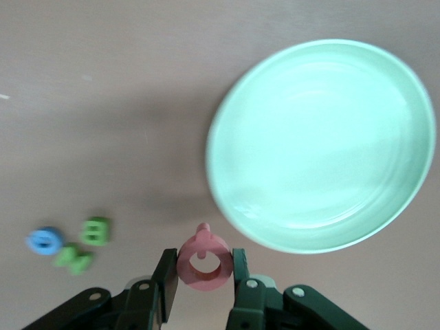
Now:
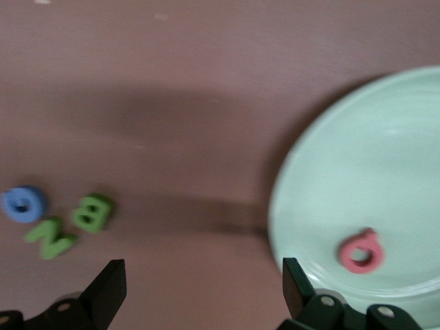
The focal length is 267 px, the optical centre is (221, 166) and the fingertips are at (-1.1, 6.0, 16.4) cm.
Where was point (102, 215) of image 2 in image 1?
[103, 231]
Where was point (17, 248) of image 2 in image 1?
[52, 274]
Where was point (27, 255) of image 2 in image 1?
[62, 277]
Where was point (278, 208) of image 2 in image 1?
[220, 187]
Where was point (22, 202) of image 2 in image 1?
[42, 239]
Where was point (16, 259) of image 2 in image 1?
[55, 282]
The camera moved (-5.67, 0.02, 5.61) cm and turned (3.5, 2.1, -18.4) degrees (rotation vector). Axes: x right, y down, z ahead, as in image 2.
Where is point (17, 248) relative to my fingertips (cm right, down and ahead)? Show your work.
In image 1: (52, 274)
Lens distortion: small
With the camera's turn undone = (52, 274) rotated by (-3.5, -2.1, 18.4) degrees = (5, 232)
Disparity in y = 232 - 248 = -16 px
Pixels from centre = 232 - 166 = 66 px
Depth = (focal length * move down - pixels from centre * move ahead) / disparity = (267 * 0.02 - 66 * 5.61) / (-16) = (5.34 - 370.26) / (-16) = -364.92 / (-16) = 22.8 cm
Right of the camera ≈ -17.7 cm
Down from the camera ≈ 7.1 cm
From the fingertips = (right, down, depth) - fingertips = (-17.7, 7.1, 22.8) - (-1.1, 6.0, 16.4) = (-16.6, 1.1, 6.4) cm
If I closed now, would that point be between the fingertips? no
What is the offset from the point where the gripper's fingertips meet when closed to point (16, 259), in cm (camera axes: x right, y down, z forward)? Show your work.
In image 1: (55, 282)
Lens distortion: small
With the camera's turn undone = (55, 282) rotated by (-3.5, -2.1, 18.4) degrees = (5, 241)
Disparity in y = 241 - 259 = -18 px
Pixels from centre = 241 - 166 = 75 px
Depth = (focal length * move down - pixels from centre * move ahead) / disparity = (267 * 0.02 - 75 * 5.61) / (-18) = (5.34 - 420.75) / (-18) = -415.41 / (-18) = 23.1 cm
Right of the camera ≈ -18.0 cm
Down from the camera ≈ 8.2 cm
From the fingertips = (right, down, depth) - fingertips = (-18.0, 8.2, 23.1) - (-1.1, 6.0, 16.4) = (-16.9, 2.2, 6.7) cm
If I closed now, would that point be between the fingertips? no
